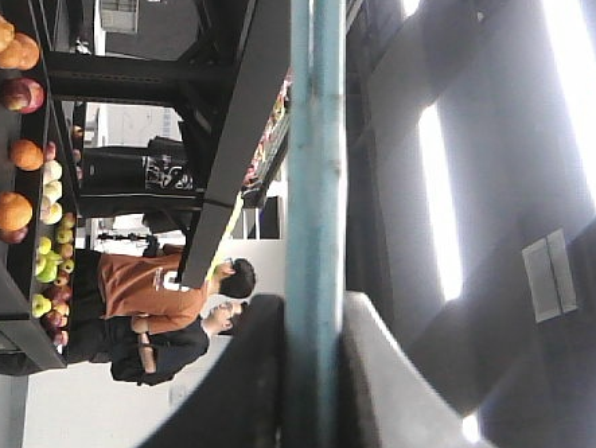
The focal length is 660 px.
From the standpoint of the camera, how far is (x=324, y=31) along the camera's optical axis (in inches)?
3.98

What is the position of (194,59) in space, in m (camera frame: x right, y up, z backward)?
(-0.340, 0.539, -2.160)

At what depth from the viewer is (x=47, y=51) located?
78.39 inches

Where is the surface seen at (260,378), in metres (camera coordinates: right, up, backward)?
(-0.005, -0.020, -0.089)

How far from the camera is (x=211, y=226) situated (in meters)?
2.211

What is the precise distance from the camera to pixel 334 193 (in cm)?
10.0

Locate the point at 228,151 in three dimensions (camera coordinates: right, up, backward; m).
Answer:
(-0.177, 0.184, -1.679)

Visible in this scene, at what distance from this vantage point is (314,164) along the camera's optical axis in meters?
0.099

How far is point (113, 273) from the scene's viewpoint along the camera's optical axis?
3.390 metres

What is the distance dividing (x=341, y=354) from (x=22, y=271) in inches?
70.58

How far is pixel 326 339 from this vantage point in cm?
11.5

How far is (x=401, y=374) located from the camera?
91mm

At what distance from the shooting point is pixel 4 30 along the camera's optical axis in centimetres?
128.3

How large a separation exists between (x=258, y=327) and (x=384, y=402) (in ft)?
0.082

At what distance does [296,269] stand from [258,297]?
1.4 centimetres

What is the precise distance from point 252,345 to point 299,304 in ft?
0.043

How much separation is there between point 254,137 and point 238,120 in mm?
75

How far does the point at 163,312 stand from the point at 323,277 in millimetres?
3412
